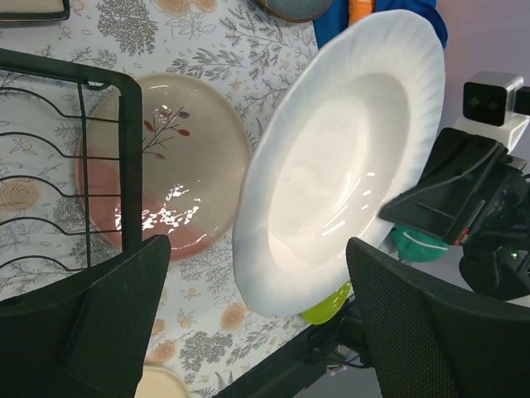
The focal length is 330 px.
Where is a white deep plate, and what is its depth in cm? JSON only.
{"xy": [346, 143], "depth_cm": 23.0}
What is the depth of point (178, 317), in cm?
41.4
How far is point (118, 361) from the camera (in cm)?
9.7
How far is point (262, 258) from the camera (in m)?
0.185
